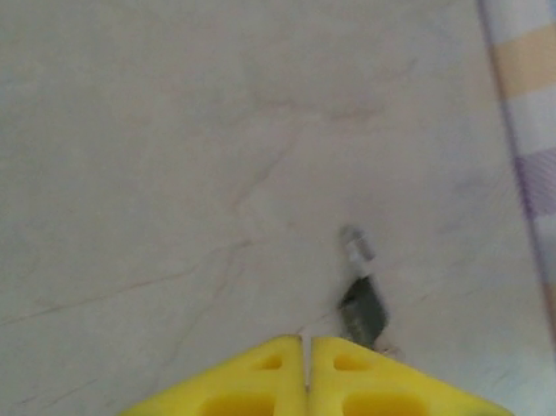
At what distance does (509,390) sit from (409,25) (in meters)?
0.344

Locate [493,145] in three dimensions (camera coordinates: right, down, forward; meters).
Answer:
(0.250, -0.072, 0.584)

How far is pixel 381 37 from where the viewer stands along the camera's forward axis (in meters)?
0.420

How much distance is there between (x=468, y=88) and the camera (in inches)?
22.13

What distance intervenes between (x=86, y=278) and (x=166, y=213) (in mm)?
44

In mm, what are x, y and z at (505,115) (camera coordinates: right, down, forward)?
(332, -135, 729)

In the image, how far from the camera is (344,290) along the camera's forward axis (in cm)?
30.5

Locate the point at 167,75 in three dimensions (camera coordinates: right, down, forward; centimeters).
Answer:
(-5.1, -6.1, 23.8)

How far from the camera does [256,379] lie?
0.076 meters

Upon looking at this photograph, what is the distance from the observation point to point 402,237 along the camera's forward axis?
0.371 m

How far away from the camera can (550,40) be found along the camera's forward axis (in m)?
0.695

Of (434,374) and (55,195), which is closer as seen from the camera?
(55,195)

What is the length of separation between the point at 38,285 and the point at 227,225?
9.0cm

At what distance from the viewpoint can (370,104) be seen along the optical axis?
380 mm

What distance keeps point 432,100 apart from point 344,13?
0.141 metres

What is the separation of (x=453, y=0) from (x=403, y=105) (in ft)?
0.868

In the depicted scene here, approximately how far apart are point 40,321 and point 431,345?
27.5 centimetres

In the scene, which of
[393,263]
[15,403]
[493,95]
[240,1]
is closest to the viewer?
[15,403]

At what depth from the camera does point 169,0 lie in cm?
24.8

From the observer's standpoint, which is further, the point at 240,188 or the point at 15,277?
the point at 240,188

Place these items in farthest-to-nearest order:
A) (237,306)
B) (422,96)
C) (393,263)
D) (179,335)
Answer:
(422,96), (393,263), (237,306), (179,335)

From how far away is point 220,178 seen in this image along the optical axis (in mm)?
249
